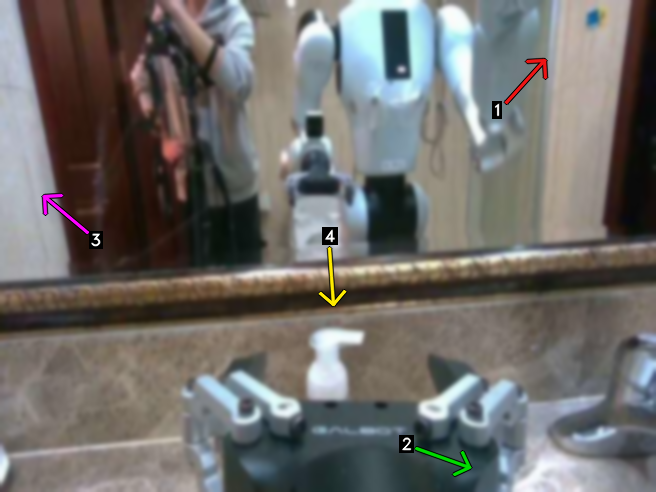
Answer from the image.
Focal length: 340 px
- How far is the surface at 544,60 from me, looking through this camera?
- 178.4 centimeters
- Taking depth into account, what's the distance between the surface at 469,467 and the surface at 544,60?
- 215.6 centimeters
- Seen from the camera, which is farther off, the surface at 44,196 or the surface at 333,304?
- the surface at 44,196
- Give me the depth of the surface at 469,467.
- 9.6 centimeters
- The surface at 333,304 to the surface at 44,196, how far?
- 95.0 centimeters
